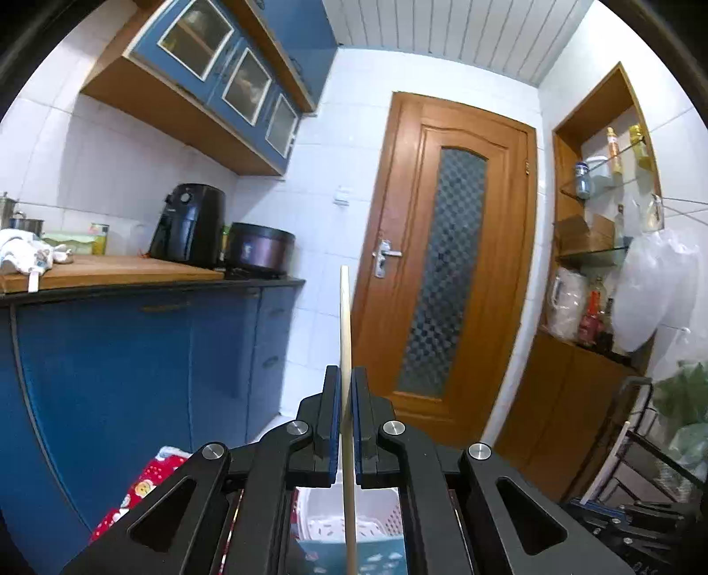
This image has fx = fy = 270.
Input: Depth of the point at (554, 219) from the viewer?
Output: 1029 mm
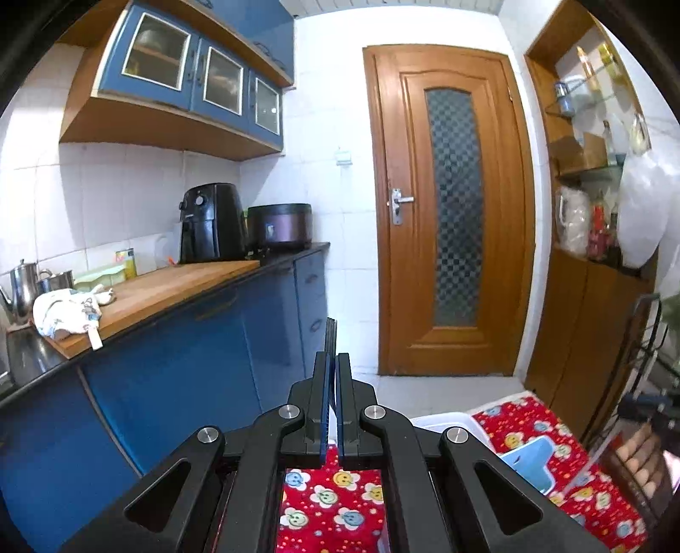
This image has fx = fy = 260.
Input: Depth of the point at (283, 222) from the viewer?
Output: 1091 mm
